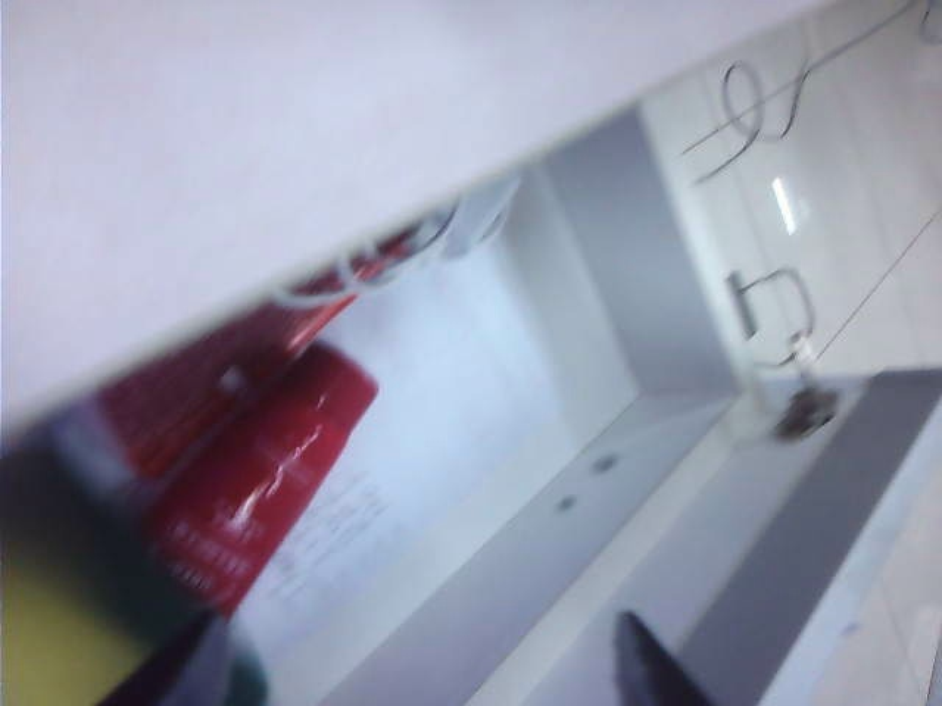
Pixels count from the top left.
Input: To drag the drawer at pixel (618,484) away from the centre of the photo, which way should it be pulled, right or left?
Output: Right.
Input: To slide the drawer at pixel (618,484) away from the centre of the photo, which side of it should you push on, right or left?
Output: Left.
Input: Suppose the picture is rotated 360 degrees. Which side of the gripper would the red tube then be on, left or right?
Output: Left.
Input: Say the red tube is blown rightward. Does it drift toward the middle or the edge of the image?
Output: The middle.
